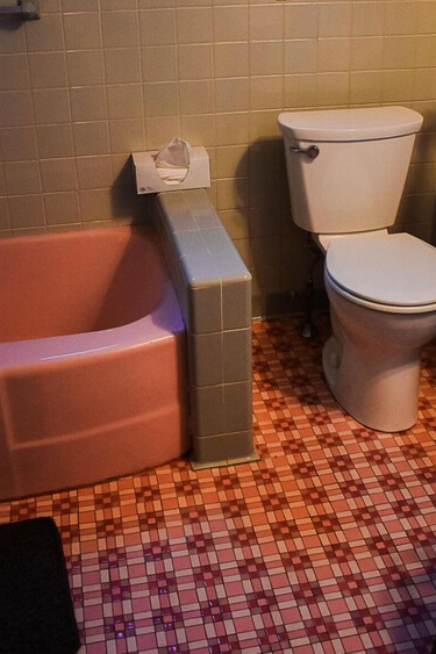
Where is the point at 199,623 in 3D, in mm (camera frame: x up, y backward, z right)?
(-658, -2149, -39)

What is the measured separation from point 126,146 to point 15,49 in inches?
18.0

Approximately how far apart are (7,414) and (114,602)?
1.78ft

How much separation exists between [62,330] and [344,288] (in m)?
1.00

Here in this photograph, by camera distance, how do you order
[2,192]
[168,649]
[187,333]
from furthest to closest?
[2,192]
[187,333]
[168,649]

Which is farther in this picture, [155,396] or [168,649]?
[155,396]

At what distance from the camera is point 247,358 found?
2522 millimetres

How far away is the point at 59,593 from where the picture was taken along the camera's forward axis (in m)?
2.24

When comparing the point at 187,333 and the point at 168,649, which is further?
the point at 187,333

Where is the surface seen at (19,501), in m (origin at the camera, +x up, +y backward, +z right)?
(-0.46, -2.55, -0.52)

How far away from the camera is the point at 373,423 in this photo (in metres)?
2.77

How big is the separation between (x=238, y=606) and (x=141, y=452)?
0.57 m

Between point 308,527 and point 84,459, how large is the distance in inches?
24.5

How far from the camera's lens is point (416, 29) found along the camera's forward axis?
9.87 feet

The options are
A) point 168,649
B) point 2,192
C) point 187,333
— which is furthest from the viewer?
point 2,192

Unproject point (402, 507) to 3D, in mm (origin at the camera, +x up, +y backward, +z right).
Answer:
(-470, -2460, 485)

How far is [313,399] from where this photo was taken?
9.60 ft

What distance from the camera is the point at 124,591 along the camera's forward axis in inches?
88.3

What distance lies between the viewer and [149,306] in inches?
114

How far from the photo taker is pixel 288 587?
2228 mm

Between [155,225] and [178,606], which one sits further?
[155,225]

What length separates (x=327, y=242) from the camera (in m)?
2.92

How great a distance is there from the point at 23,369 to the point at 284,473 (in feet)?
2.52
